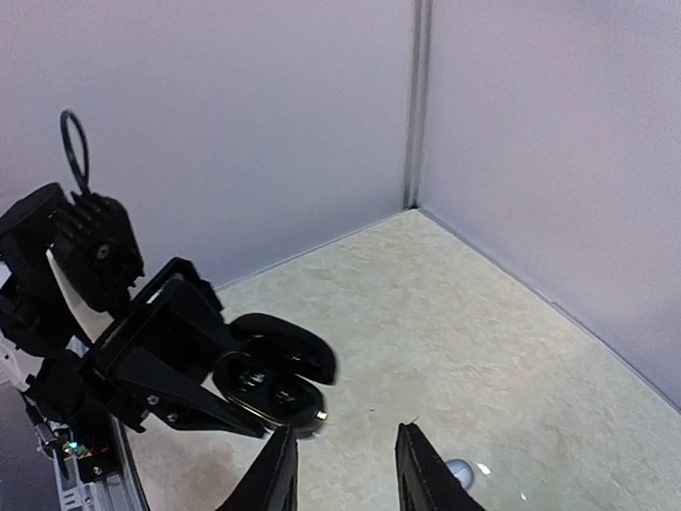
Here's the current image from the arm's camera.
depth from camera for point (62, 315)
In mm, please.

224 mm

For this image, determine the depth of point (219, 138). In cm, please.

54.0 cm

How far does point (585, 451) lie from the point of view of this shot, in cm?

37.0 cm

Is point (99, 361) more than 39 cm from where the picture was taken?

no

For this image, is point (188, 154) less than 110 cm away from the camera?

yes

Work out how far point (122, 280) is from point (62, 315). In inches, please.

5.6 in

